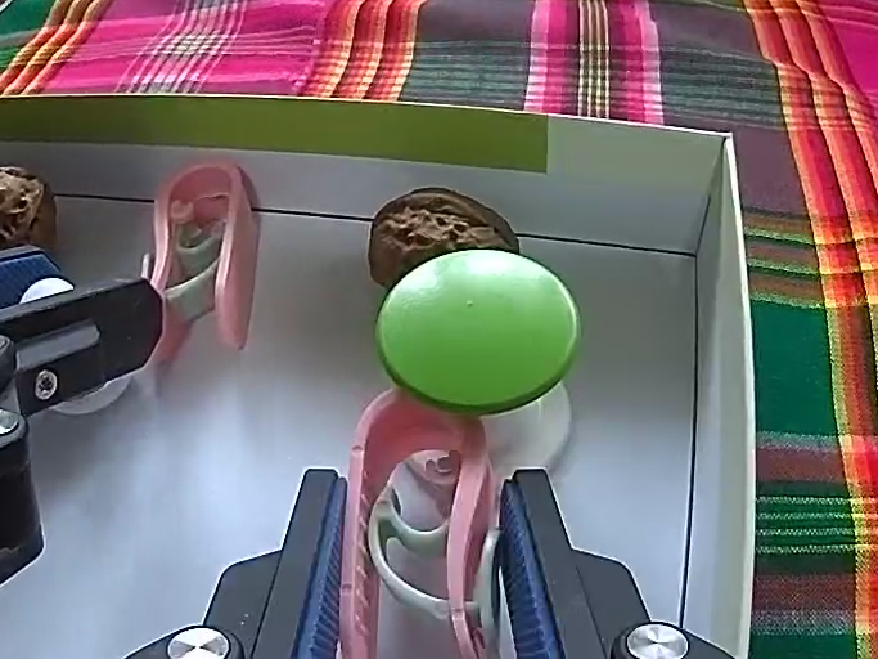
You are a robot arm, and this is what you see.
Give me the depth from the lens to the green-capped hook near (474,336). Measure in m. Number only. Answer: 0.13
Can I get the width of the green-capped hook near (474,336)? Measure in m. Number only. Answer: 0.03
